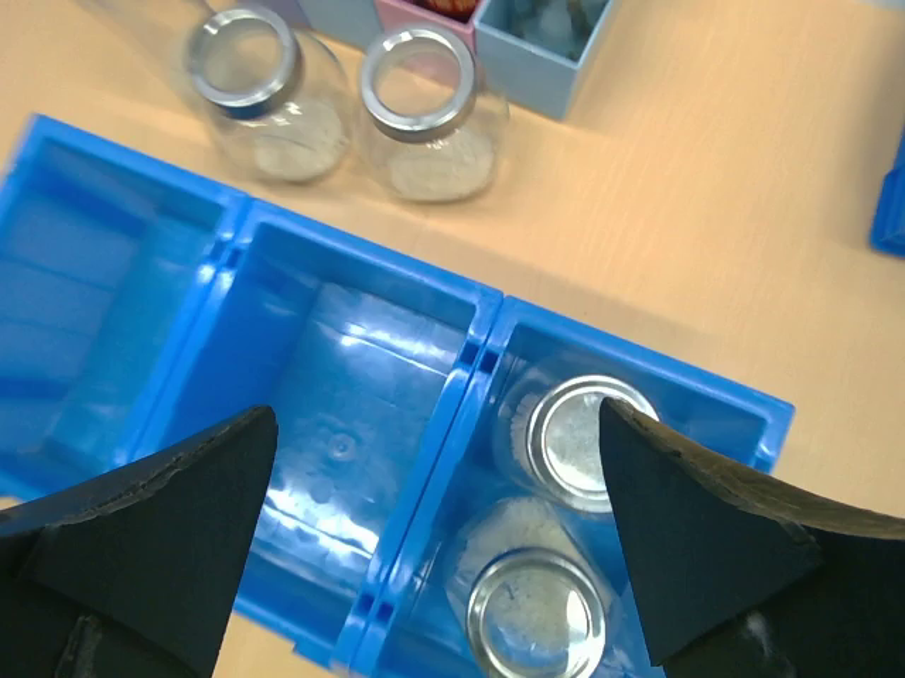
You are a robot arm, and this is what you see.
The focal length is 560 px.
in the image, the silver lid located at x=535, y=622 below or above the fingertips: Below
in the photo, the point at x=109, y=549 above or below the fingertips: Below
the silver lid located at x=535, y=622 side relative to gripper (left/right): Right
